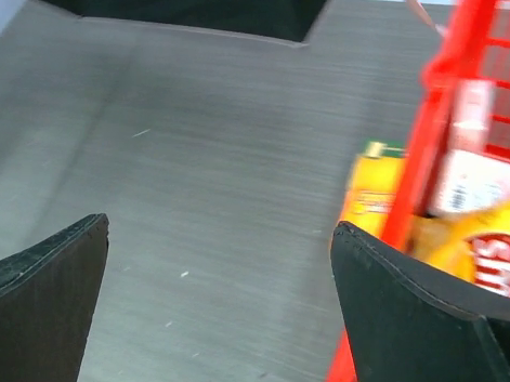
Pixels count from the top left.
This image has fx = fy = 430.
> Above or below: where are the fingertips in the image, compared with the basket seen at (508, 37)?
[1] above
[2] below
2
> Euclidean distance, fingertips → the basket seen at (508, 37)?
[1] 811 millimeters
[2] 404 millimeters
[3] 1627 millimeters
2
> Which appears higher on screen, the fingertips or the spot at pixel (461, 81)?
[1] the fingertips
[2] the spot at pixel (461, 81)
2
